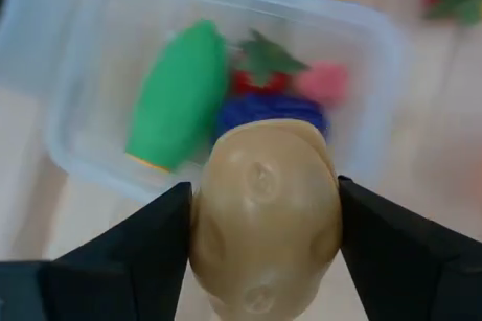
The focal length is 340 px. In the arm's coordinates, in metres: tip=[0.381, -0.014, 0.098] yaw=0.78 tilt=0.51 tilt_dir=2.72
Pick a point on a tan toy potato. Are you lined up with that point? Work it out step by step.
Tan toy potato: pixel (267, 219)
Where the gripper would land: (260, 195)
Gap right in the image ≈ 0.004 m
Gap up in the image ≈ -0.004 m
Image right, in the arm's axes = (cos(yaw), sin(yaw)) = (cos(0.78), sin(0.78)) = (0.711, 0.703)
Image up, in the arm's axes = (-sin(yaw), cos(yaw)) = (-0.703, 0.711)
Move = gap right × image right + gap up × image up = 0.004 × (0.711, 0.703) + (-0.004) × (-0.703, 0.711) = (0.006, 0.000) m
Target = tip + move = (0.381, -0.014) + (0.006, 0.000) = (0.387, -0.014) m
Distance to move = √(0.006² + 0.000²) = 0.006 m
Lined up (within 0.02 m)? 0.006 < 0.02, so yes
